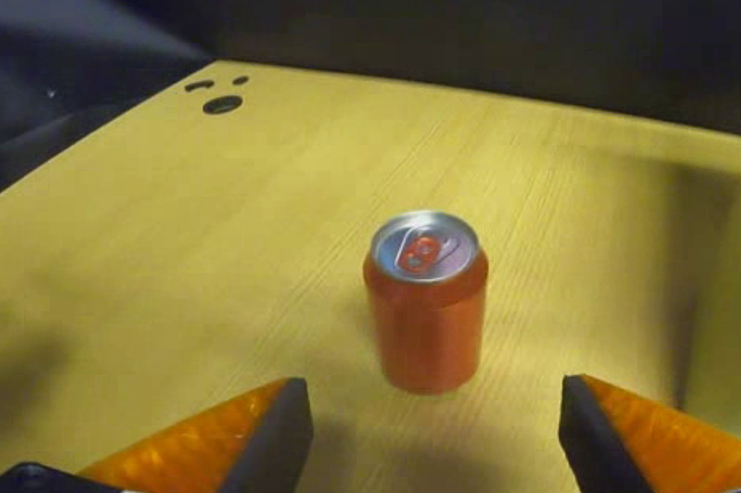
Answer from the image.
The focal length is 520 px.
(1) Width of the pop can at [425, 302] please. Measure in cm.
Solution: 5.4 cm
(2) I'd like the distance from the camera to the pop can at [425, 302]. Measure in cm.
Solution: 22.8 cm
